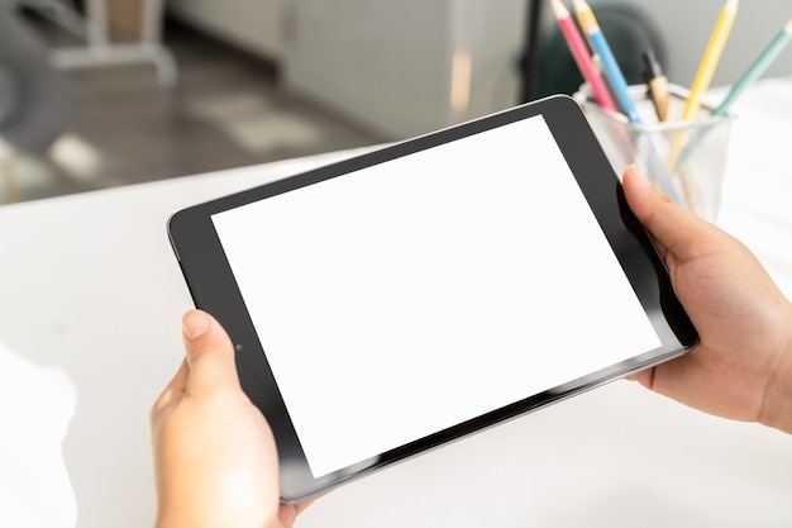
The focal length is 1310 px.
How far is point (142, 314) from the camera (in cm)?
68.1
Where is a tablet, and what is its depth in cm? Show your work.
Location: (430, 290)
Endpoints: (229, 332), (650, 241)
Span in pixels = √((650 - 229)² + (332 - 241)²) = 431 px
True span ≈ 19.5 cm
Depth = focal length · true span / span in pixels = 1310 · 19.5 / 431 = 59.3 cm
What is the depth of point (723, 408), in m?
0.62
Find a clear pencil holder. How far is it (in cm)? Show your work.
Location: (667, 147)
Endpoints: (575, 94), (723, 180)
Span in pixels = √((723 - 575)² + (180 - 94)²) = 171 px
True span ≈ 9.3 cm
Depth = focal length · true span / span in pixels = 1310 · 9.3 / 171 = 71.2 cm
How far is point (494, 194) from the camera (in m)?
0.61
